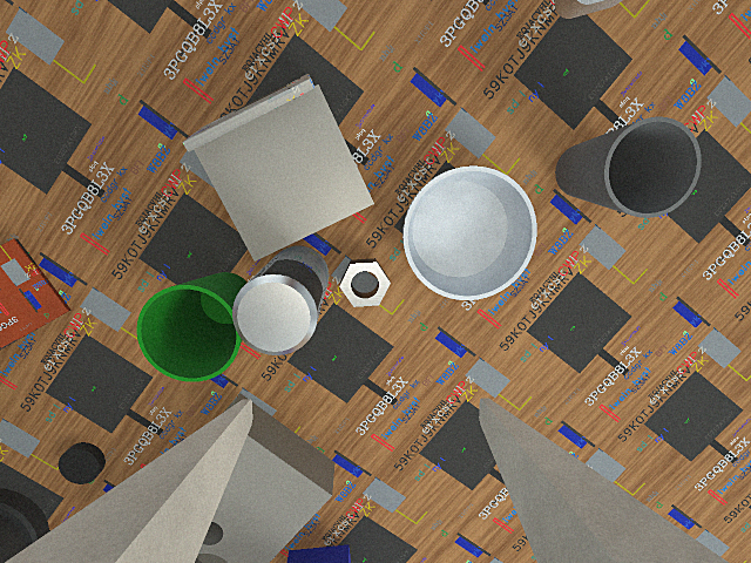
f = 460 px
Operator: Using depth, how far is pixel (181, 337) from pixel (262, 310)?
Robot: 122 millimetres.
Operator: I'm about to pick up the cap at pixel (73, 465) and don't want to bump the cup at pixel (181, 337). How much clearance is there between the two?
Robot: 170 millimetres.
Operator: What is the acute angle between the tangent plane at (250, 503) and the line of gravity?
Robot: 90°.
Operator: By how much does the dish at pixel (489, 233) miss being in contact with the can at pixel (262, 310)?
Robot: 68 millimetres.
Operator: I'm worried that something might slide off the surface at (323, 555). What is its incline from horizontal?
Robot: 90°.
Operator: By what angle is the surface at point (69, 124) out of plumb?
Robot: 90°.
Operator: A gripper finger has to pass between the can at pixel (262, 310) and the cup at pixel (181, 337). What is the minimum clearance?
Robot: 8 millimetres.
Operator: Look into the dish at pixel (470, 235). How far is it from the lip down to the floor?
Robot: 38 millimetres.
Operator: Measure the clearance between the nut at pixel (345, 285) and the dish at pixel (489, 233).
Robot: 24 millimetres.
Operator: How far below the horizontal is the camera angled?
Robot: 77°.
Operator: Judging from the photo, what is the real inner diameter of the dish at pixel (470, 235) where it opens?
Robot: 102 millimetres.
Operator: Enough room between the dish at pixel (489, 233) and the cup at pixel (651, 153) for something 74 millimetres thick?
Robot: No.
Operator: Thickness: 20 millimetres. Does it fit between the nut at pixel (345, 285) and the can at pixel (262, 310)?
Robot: No.
